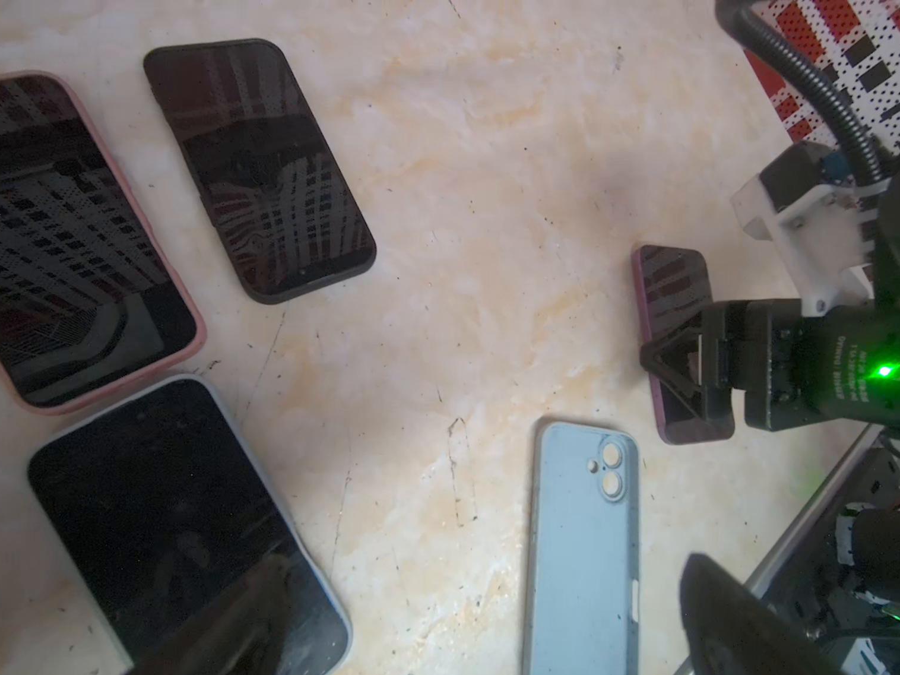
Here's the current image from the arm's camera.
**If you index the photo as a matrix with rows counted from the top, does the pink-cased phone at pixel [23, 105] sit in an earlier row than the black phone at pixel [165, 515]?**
yes

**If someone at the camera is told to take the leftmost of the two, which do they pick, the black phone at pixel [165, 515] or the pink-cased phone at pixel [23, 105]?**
the pink-cased phone

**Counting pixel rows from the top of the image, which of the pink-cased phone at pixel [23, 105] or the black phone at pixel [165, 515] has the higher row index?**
the black phone

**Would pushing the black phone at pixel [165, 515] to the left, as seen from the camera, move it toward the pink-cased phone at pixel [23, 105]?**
yes

